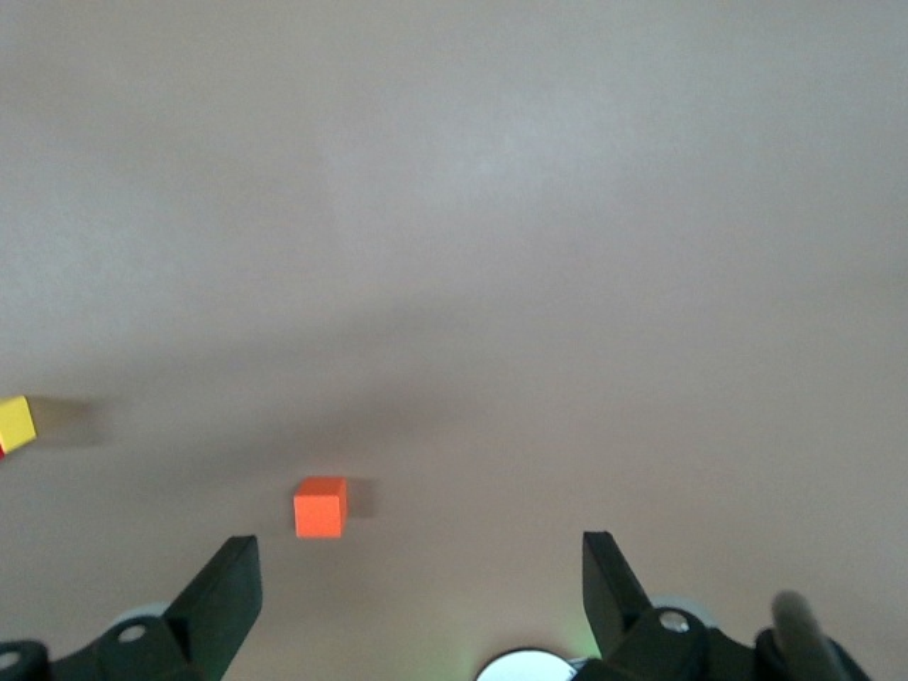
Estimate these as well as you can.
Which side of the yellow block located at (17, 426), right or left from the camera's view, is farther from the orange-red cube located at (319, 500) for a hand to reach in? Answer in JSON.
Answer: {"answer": "left"}
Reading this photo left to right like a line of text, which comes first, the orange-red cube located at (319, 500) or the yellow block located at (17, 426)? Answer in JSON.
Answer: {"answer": "the yellow block"}
